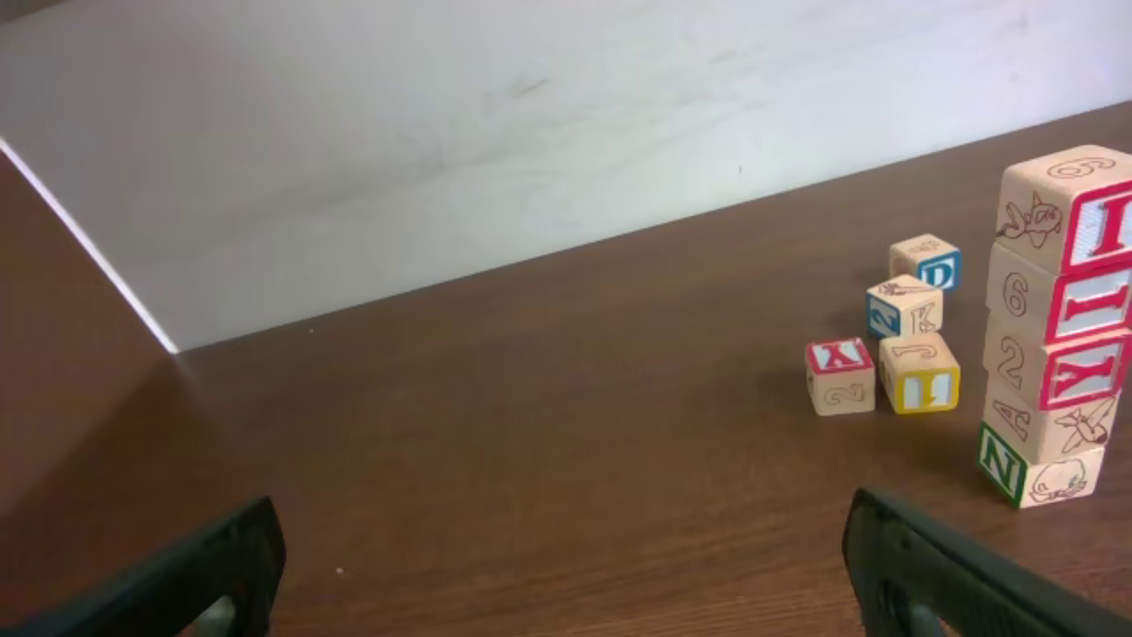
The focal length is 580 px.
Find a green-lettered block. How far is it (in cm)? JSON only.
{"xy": [1037, 473], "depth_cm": 23.5}
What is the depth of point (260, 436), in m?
0.483
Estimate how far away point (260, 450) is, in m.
0.464
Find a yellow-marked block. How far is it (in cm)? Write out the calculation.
Location: (920, 374)
Edge pixels: (915, 335), (926, 412)
Apparent span = sqrt((926 - 915)**2 + (412 - 335)**2) = 78 px
True span ~ 4.2 cm
Distance from the camera = focal length * true span / apparent span = 580 * 4.2 / 78 = 31.2 cm
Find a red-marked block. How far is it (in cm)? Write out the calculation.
Location: (841, 376)
Edge pixels: (837, 339), (844, 413)
Apparent span = sqrt((844 - 837)**2 + (413 - 339)**2) = 74 px
True span ~ 4.2 cm
Distance from the camera = focal length * true span / apparent span = 580 * 4.2 / 74 = 32.9 cm
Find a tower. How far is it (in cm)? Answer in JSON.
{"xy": [1058, 337], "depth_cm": 20.1}
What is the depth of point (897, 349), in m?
0.312
